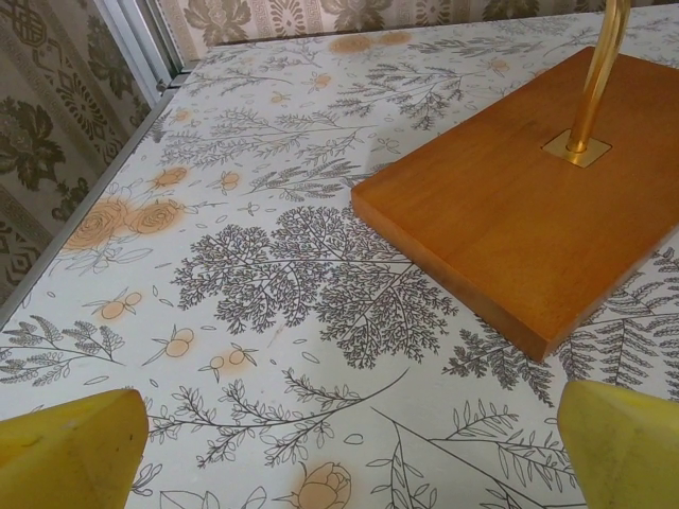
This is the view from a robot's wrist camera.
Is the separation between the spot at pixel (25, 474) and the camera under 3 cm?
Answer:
no
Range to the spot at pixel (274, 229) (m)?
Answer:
I'd say 0.233 m.
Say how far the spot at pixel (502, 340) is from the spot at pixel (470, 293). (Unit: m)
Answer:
roughly 0.023 m
